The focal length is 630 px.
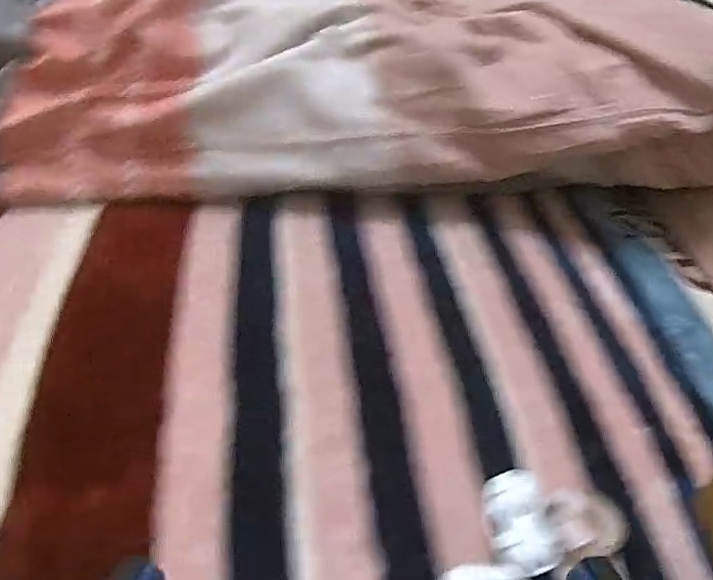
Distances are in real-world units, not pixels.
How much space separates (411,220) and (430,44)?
0.16m

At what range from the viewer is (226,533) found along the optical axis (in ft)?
0.86

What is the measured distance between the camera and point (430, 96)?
0.52m

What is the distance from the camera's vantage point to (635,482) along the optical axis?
0.35 meters

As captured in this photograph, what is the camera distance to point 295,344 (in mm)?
379

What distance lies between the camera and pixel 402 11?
55.4 cm

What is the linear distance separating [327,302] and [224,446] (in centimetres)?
14.4

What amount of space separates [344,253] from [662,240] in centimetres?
39.2

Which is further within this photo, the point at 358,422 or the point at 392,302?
the point at 392,302

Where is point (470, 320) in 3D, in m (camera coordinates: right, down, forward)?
(0.081, 0.021, 0.443)

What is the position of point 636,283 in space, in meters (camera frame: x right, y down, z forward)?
(0.267, -0.013, 0.559)

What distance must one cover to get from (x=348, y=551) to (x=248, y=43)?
0.40 m

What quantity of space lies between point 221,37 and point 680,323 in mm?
472

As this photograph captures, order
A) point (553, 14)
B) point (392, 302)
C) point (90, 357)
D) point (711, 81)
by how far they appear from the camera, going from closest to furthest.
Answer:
point (90, 357) < point (392, 302) < point (711, 81) < point (553, 14)

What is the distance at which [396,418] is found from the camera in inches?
13.71

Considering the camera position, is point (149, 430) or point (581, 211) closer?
point (149, 430)

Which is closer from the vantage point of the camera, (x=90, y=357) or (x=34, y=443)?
(x=34, y=443)

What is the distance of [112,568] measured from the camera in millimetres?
233

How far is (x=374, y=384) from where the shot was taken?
367mm

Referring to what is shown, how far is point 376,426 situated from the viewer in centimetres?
34.1

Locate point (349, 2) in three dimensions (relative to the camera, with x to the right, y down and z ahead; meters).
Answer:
(-0.007, -0.266, 0.535)

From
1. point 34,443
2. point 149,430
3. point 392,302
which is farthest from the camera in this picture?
point 392,302

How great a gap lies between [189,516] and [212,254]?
214 mm
